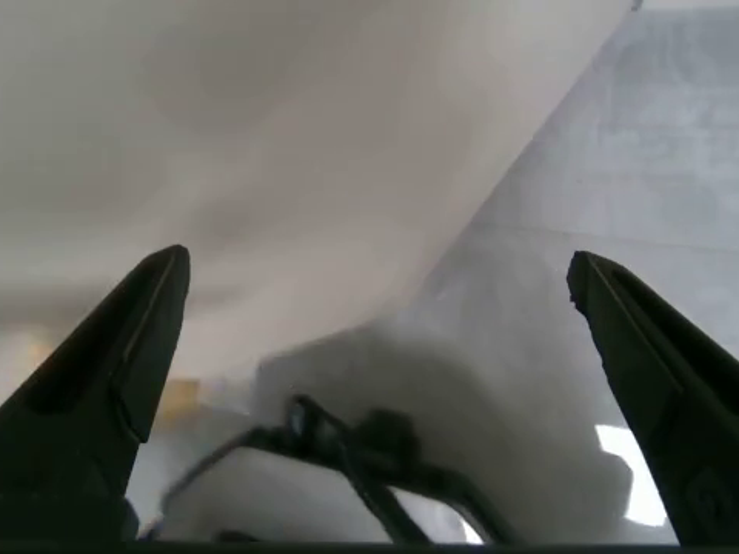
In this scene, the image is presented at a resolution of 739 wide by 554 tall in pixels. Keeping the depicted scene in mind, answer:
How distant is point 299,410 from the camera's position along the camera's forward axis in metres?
0.540

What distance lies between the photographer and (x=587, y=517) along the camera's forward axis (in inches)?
25.48

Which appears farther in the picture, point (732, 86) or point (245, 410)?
point (245, 410)

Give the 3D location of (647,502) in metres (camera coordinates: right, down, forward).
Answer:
(0.336, 0.274, 0.625)

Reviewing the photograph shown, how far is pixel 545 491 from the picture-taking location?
663 mm

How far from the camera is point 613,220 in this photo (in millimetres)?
612

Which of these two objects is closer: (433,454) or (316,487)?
(316,487)

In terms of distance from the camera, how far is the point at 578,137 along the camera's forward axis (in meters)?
0.611

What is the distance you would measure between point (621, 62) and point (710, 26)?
0.088 meters

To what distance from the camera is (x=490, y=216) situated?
0.656 meters

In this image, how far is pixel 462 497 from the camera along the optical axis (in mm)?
475

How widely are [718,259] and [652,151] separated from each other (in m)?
0.143

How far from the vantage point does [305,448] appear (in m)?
0.517

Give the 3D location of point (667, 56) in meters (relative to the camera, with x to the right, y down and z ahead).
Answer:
(0.329, -0.245, 0.569)

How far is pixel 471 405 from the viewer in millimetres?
683

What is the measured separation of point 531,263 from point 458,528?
333 mm

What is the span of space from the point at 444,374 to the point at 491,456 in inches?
4.92

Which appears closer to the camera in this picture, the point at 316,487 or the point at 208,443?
the point at 316,487

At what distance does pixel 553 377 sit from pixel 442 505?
0.264 m

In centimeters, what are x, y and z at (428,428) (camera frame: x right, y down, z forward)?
(8.1, 21.0, 70.4)

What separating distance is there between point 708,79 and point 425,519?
1.803 ft
